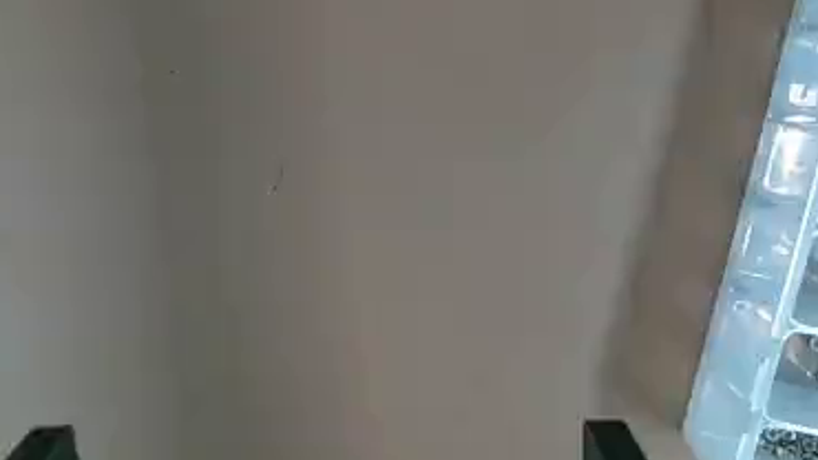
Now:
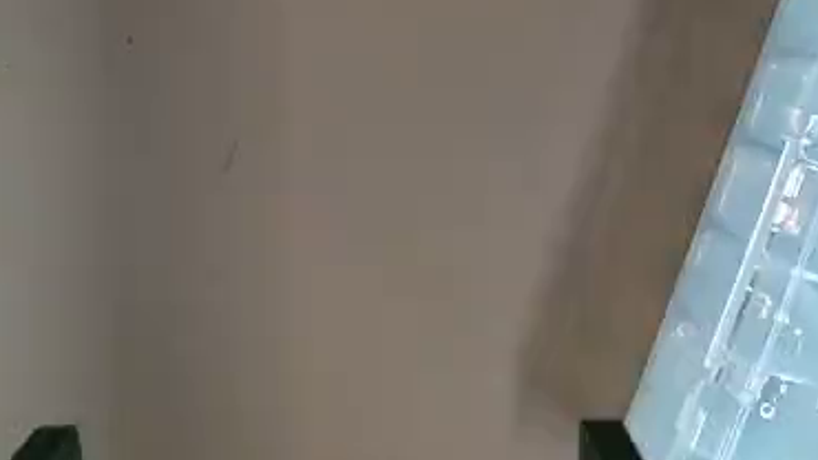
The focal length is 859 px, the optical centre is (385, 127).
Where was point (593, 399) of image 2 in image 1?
[659, 390]
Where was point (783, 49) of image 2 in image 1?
[803, 25]
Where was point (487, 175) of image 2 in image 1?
[534, 176]
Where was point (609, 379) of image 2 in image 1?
[673, 369]
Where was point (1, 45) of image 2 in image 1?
[44, 93]
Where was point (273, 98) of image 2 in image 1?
[317, 120]
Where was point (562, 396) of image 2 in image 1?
[634, 390]
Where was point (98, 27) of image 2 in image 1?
[139, 66]
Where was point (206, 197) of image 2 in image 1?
[260, 224]
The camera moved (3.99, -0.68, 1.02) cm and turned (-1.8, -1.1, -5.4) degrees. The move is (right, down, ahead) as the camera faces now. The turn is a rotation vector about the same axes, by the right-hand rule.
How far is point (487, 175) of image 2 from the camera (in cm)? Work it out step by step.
Match in image 1: (534, 176)
Lens distortion: small
Corrected for the turn = (534, 176) rotated by (1.8, 1.1, 5.4) degrees = (547, 164)
Shift in x = 547 - 487 = 60 px
Pixels from centre = 547 - 385 = 162 px
Depth = (focal length * move right - pixels from centre * move ahead) / shift = (859 * 3.99 - 162 * 1.02) / 60 = (3427.41 - 165.24) / 60 = 3262.17 / 60 = 54.4 cm
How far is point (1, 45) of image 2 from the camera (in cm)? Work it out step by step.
Match in image 1: (44, 93)
Lens distortion: small
Corrected for the turn = (44, 93) rotated by (1.8, 1.1, 5.4) degrees = (68, 35)
Shift in x = 68 - 1 = 67 px
Pixels from centre = 68 - 385 = -317 px
Depth = (focal length * move right - pixels from centre * move ahead) / shift = (859 * 3.99 - (-317) * 1.02) / 67 = (3427.41 - (-323.34)) / 67 = 3750.75 / 67 = 56.0 cm
